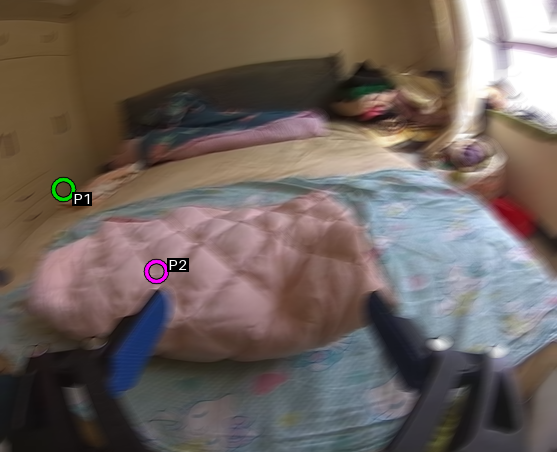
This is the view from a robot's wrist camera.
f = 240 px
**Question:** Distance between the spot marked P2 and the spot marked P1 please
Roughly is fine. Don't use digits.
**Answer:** Two hundred sixty-seven centimetres

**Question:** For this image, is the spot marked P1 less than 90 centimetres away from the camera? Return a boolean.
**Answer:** False

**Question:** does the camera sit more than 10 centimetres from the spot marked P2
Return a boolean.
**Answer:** True

